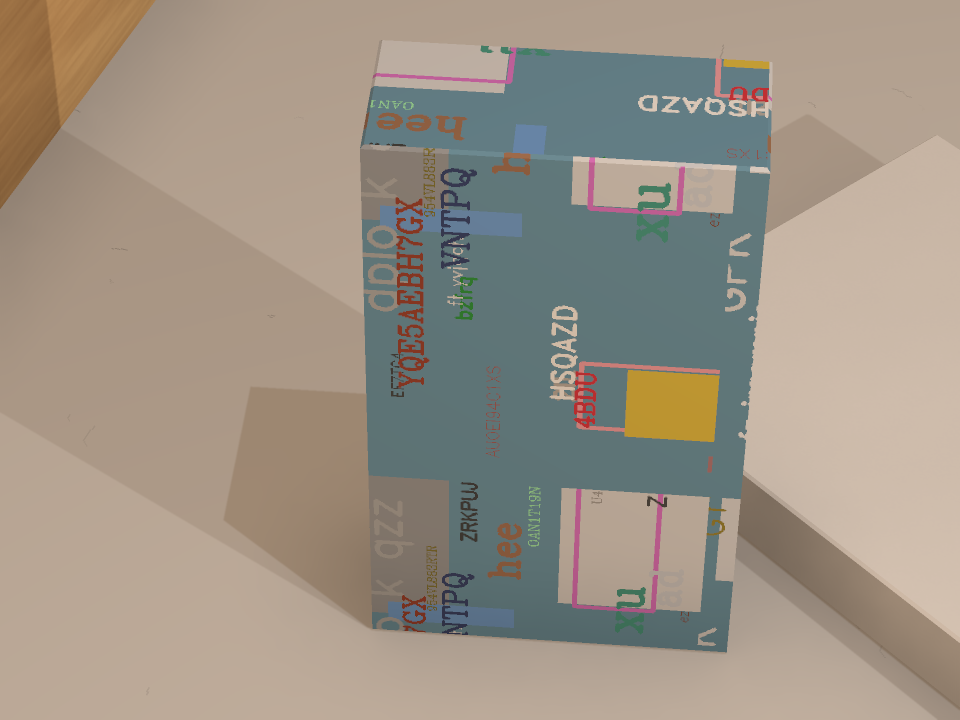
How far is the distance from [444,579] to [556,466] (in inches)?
2.02

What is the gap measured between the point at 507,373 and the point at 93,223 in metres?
0.228

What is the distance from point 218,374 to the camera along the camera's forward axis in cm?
87.2

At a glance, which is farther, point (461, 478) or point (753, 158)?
point (461, 478)

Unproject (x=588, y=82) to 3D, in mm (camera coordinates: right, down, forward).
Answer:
(25, -64, 708)

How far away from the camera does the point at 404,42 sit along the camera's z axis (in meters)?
0.719

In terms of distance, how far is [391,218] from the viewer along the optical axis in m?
0.704

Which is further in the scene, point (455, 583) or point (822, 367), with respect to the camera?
point (822, 367)

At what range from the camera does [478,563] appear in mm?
779

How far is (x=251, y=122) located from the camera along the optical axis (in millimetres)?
957

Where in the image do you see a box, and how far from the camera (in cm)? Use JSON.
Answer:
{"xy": [560, 338], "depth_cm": 72.5}

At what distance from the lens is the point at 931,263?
873 mm

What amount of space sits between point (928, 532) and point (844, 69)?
23.0 centimetres

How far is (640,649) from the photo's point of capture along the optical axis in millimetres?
796

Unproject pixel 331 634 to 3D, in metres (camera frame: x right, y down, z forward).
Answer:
(-0.039, 0.072, 0.799)

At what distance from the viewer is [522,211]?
699 mm

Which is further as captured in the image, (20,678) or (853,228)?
(853,228)

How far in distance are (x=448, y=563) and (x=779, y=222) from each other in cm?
19.7
